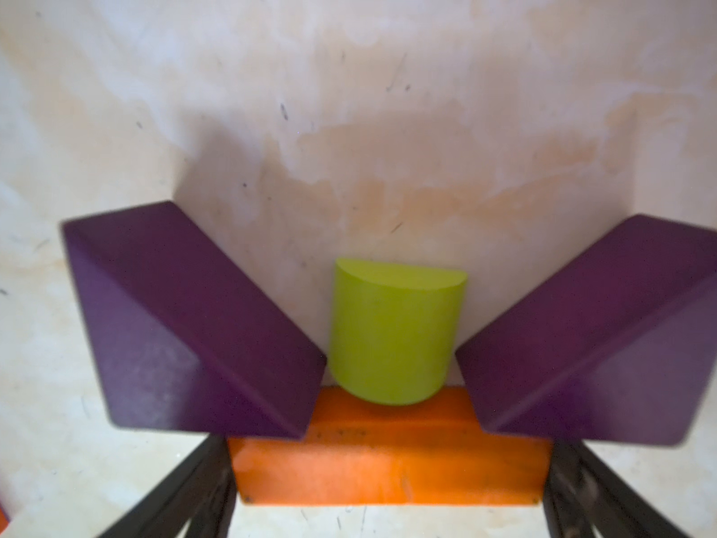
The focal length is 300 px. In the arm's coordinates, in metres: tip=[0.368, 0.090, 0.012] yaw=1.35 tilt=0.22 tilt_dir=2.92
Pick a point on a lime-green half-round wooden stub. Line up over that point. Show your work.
Lime-green half-round wooden stub: at (390, 330)
Where the gripper would land: (376, 438)
Error right in the image ≈ 0.003 m
Error up in the image ≈ 0.043 m
Image right, in the arm's axes = (cos(yaw), sin(yaw)) = (cos(1.35), sin(1.35)) = (0.219, 0.976)
Image up, in the arm's axes = (-sin(yaw), cos(yaw)) = (-0.976, 0.219)
Move = error right · image right + error up · image up = 0.003 · (0.219, 0.976) + 0.043 · (-0.976, 0.219) = (-0.041, 0.012) m
Target = tip + move = (0.368, 0.090) + (-0.041, 0.012) = (0.327, 0.102) m
Distance to move = √((-0.041)² + 0.012²) = 0.043 m
Lined up before moving (within 0.02 m)? 0.043 ≥ 0.02, so no
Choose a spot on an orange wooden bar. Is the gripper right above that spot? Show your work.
Orange wooden bar: at (386, 466)
Where the gripper would land: (376, 438)
Error right in the image ≈ 0.003 m
Error up in the image ≈ 0.005 m (measured parallel to the ground, though from here the point appears below the landing spot)
Image right, in the arm's axes = (cos(yaw), sin(yaw)) = (cos(1.35), sin(1.35)) = (0.219, 0.976)
Image up, in the arm's axes = (-sin(yaw), cos(yaw)) = (-0.976, 0.219)
Move = error right · image right + error up · image up = 0.003 · (0.219, 0.976) + 0.005 · (-0.976, 0.219) = (-0.004, 0.004) m
Target = tip + move = (0.368, 0.090) + (-0.004, 0.004) = (0.364, 0.094) m
Distance to move = √((-0.004)² + 0.004²) = 0.006 m
Lined up (within 0.02 m)? 0.006 < 0.02, so yes
